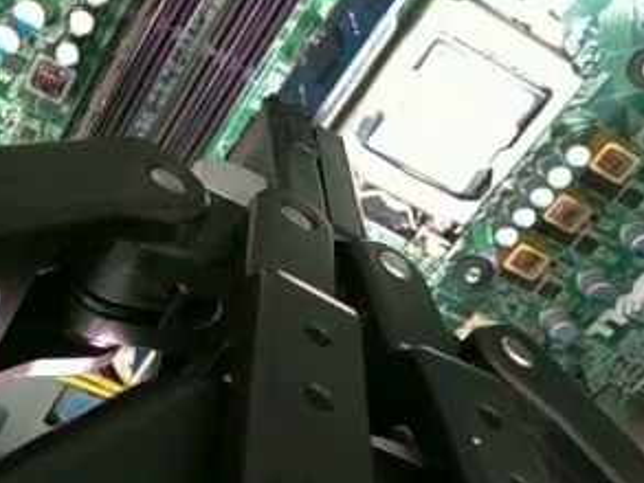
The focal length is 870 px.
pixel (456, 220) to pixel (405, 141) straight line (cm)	2.9
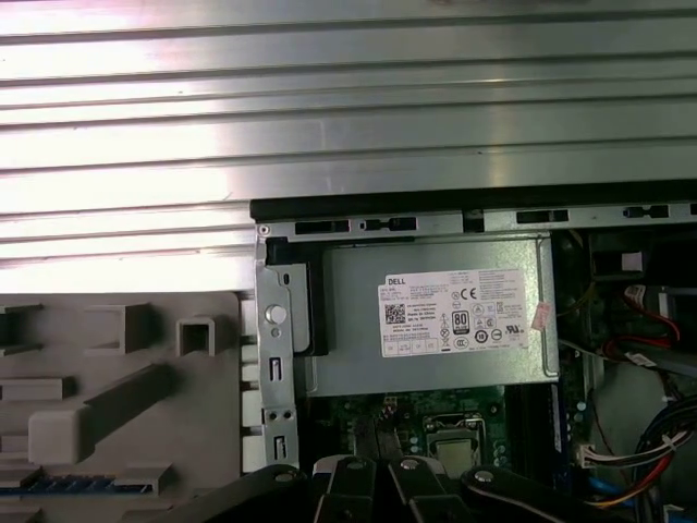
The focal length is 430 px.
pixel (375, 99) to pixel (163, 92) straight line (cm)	19.0
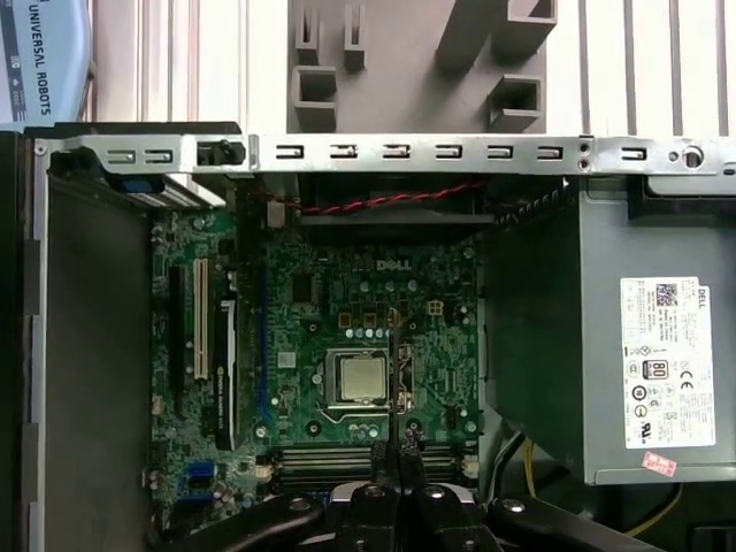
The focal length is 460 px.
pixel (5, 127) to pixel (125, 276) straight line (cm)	14.1
